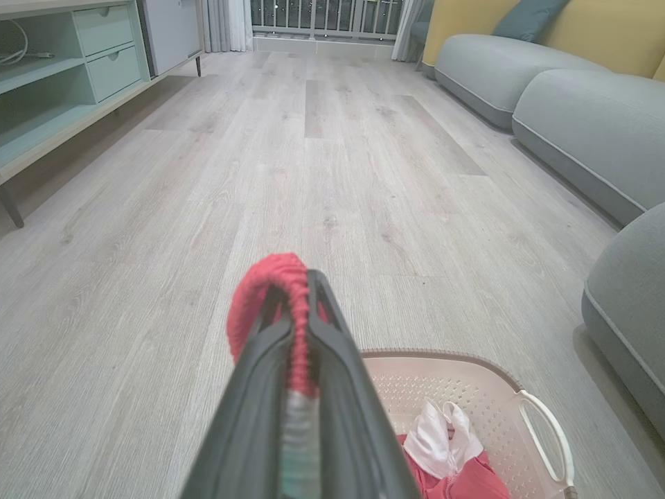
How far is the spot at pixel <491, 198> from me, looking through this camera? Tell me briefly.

It's 1.25m away.

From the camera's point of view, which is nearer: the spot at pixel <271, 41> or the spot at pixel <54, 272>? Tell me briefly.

That's the spot at pixel <54, 272>.

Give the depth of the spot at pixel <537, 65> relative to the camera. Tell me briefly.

Depth: 1.63m.

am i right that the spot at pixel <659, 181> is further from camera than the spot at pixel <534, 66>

no

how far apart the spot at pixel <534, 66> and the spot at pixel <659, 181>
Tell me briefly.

Roughly 0.96m in a straight line.

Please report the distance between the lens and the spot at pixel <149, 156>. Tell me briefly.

It's about 1.30m away.

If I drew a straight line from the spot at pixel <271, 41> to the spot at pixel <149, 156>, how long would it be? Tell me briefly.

Estimated: 2.97m.

